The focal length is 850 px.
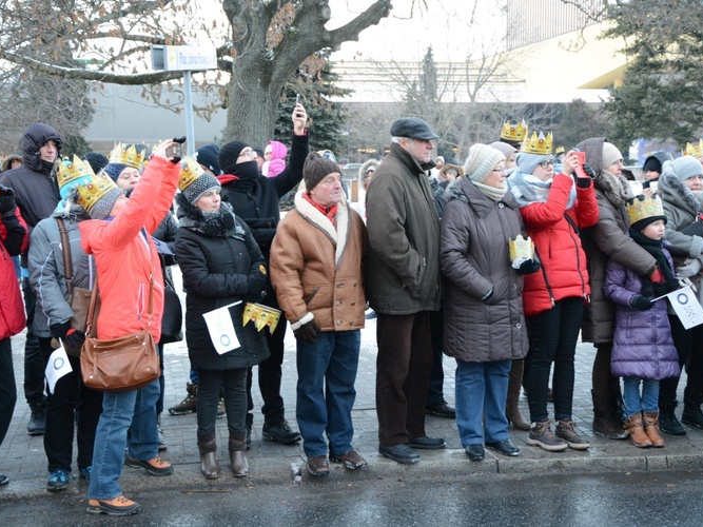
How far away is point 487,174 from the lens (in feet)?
19.0

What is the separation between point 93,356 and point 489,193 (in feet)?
9.18

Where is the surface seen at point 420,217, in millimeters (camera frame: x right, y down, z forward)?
(461, -309, 5737)

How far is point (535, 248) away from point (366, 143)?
39084 mm

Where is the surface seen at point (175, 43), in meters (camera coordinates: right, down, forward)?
(-2.41, -3.01, 11.69)

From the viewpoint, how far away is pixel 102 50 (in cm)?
1237

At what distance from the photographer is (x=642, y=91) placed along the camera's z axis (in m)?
29.4

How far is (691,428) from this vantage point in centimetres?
661

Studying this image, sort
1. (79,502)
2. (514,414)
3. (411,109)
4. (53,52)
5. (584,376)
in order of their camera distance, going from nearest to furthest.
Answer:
(79,502) < (514,414) < (584,376) < (53,52) < (411,109)

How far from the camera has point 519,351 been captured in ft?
19.0

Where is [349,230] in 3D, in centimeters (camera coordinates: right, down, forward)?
(-1, -22, 570)

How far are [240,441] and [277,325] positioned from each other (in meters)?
0.97

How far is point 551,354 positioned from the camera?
6.11 m

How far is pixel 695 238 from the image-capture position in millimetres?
6383

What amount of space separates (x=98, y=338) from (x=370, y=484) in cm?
202

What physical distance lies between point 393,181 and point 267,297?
4.16 feet

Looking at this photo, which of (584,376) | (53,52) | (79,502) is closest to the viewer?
(79,502)

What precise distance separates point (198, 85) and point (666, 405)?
10.2 metres

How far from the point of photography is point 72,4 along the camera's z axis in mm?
10206

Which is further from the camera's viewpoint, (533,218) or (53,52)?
(53,52)

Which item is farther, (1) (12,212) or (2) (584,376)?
(2) (584,376)

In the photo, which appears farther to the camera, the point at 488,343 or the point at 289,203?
the point at 289,203

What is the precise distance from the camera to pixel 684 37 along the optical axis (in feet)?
55.7
